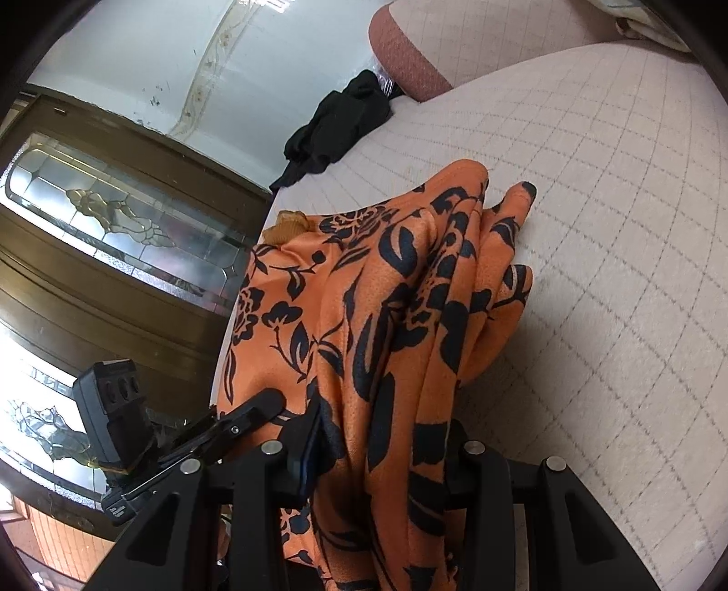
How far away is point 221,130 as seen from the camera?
2.660ft

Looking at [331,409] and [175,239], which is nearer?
[331,409]

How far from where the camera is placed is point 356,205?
39.0cm

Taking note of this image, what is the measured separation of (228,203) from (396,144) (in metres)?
0.857

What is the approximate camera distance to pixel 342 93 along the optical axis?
418 millimetres

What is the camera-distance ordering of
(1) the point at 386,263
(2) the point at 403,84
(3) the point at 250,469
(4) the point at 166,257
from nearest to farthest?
(3) the point at 250,469 → (1) the point at 386,263 → (2) the point at 403,84 → (4) the point at 166,257

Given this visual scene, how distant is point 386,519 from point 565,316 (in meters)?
0.140

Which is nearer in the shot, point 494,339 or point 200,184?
point 494,339

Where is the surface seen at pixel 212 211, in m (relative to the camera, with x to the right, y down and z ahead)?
(-0.615, -0.428, 0.916)

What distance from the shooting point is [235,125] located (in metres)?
0.783

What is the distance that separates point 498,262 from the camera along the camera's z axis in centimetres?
9.2

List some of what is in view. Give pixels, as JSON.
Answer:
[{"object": "seat", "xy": [614, 227]}]

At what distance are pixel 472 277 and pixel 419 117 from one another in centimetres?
44.2

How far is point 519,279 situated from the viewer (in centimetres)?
10.3

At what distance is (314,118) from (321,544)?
0.643 meters

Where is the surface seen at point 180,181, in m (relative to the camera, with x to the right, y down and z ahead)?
(-0.730, -0.537, 0.803)

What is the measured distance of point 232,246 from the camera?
3.233 ft

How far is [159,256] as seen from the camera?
0.802 meters
